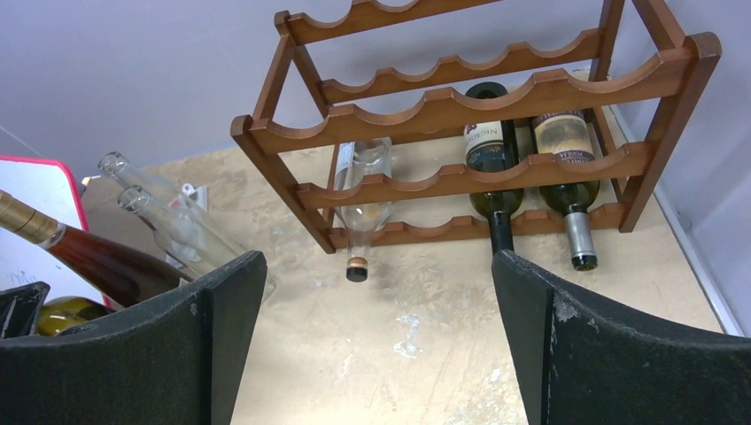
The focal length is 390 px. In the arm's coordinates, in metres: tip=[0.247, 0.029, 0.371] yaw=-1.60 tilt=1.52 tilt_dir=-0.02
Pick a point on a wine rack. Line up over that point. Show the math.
Wine rack: at (671, 77)
Going straight down, the gripper lands at: (469, 410)
Error right in the picture ≈ 0.214 m
Error up in the picture ≈ 0.199 m
Picture right, in the arm's axes = (cos(yaw), sin(yaw)) = (cos(-1.60), sin(-1.60)) = (-0.029, -1.000)
Picture up, in the arm's axes = (-sin(yaw), cos(yaw)) = (1.000, -0.029)
Move = error right * picture right + error up * picture up = 0.214 * (-0.029, -1.000) + 0.199 * (1.000, -0.029) = (0.193, -0.220) m
New position = tip + move = (0.247, 0.029) + (0.193, -0.220) = (0.440, -0.191) m
Length of the move = sqrt(0.193^2 + (-0.220)^2) = 0.293 m
Lined up before moving (within 0.02 m)? 0.293 >= 0.02, so no
